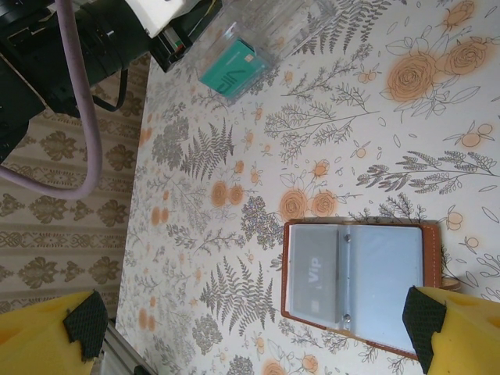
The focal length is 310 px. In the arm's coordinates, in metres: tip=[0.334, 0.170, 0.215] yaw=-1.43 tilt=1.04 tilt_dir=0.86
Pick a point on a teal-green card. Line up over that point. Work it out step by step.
Teal-green card: pixel (238, 66)
Where the gripper would land: (457, 280)
Gap right in the image ≈ -0.199 m
Gap up in the image ≈ 0.278 m
Image right, in the arm's axes = (cos(yaw), sin(yaw)) = (cos(-1.43), sin(-1.43)) = (0.140, -0.990)
Image up, in the arm's axes = (-sin(yaw), cos(yaw)) = (0.990, 0.140)
Move = gap right × image right + gap up × image up = -0.199 × (0.140, -0.990) + 0.278 × (0.990, 0.140) = (0.247, 0.236) m
Target = tip + move = (0.334, 0.170) + (0.247, 0.236) = (0.581, 0.406) m
Distance to move = √(0.247² + 0.236²) = 0.342 m
Lined up before the move (within 0.02 m)? 0.342 ≥ 0.02, so no
